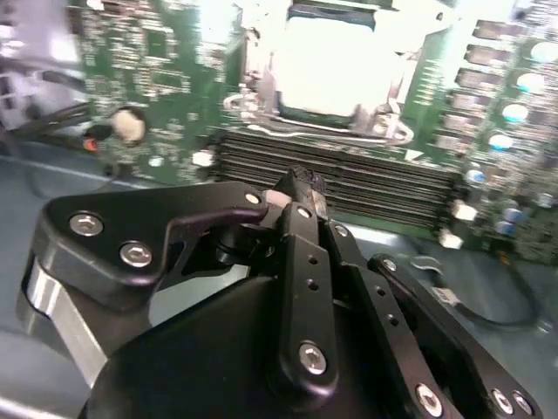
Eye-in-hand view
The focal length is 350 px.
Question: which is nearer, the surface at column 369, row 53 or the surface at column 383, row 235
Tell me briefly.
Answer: the surface at column 369, row 53

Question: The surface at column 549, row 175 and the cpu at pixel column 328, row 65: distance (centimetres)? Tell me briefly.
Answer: Just about 12.8 centimeters.

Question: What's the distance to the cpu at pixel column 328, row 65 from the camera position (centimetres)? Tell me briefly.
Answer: 16.6 centimeters, roughly.

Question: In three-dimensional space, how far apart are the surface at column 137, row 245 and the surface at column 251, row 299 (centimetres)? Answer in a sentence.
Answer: It comes to 2.8 centimeters.

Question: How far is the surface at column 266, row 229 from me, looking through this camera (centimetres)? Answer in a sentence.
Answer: It's roughly 11.1 centimeters from the lens.

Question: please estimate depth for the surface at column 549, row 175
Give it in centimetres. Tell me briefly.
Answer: Close to 17.7 centimeters.

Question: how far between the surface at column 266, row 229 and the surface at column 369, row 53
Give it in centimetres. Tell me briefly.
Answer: Just about 10.4 centimeters.

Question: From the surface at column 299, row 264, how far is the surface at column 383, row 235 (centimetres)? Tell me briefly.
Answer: About 14.4 centimeters apart.

